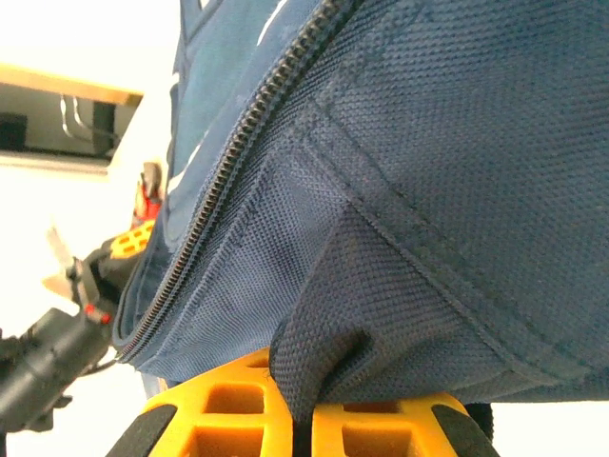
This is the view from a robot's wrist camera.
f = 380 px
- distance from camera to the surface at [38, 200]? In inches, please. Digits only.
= 30.6
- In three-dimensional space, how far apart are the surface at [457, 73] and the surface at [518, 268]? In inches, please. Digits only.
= 1.4
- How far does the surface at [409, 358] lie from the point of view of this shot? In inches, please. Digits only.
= 2.7
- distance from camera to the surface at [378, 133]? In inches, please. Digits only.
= 2.5
